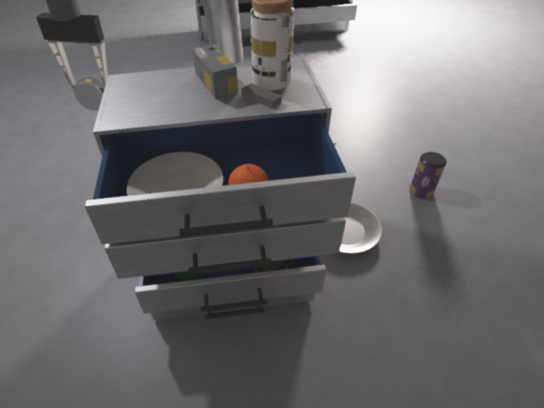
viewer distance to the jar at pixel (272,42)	63cm.
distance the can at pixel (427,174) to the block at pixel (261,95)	63cm.
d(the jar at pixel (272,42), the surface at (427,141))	90cm.
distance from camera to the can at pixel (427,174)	110cm.
